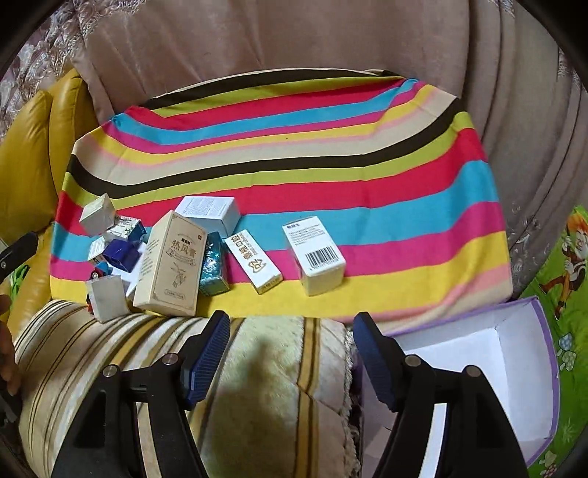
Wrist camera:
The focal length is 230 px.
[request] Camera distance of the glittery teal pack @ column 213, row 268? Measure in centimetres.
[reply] 22.4
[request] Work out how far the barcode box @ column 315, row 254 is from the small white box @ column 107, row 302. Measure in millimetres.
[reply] 224
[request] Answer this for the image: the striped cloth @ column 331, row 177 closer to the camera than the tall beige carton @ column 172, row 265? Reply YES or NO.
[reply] NO
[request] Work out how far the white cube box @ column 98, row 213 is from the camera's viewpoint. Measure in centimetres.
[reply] 20.7
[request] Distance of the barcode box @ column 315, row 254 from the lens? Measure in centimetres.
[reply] 21.0
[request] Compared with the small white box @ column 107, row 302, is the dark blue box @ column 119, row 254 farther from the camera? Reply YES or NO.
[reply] YES
